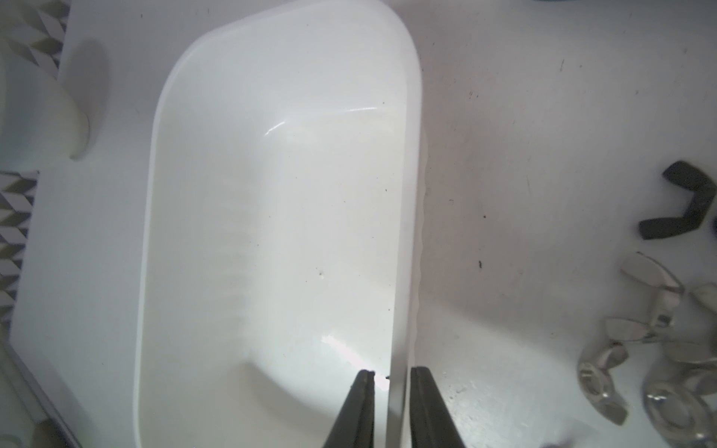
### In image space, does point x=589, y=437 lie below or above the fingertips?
below

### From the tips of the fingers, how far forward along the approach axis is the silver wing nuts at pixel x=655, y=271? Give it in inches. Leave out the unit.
1.2

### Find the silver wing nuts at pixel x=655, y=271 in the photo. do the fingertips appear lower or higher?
lower

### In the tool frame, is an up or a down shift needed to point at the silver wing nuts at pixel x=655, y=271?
up

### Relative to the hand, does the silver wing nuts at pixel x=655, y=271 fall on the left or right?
right

